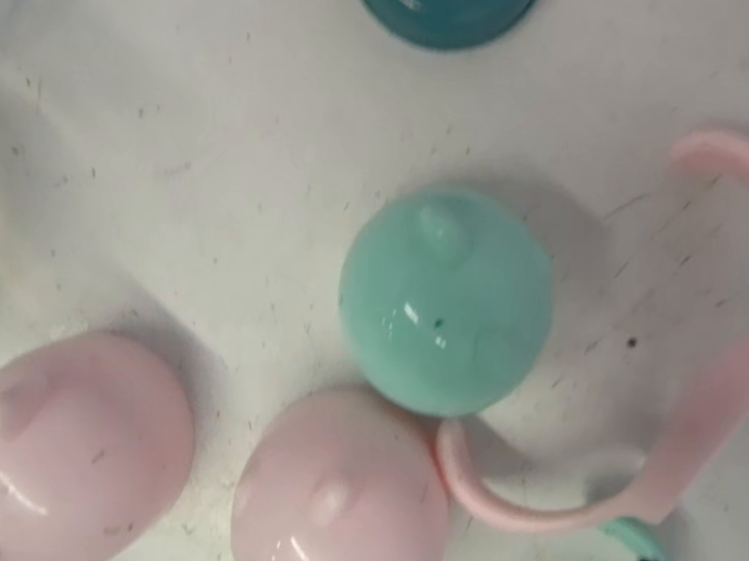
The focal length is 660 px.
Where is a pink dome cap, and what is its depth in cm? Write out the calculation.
Position in the image: (340, 518)
Opposite edges: (231, 547), (445, 491)
Apparent size = √((445 - 231)² + (547 - 491)²) = 221 px
Physical size ≈ 6.4 cm
Distance from the camera = focal length × physical size / apparent size = 660 × 6.4 / 221 = 19.1 cm
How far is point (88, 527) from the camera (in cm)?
18.5
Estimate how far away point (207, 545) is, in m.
0.227
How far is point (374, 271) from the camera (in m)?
0.188
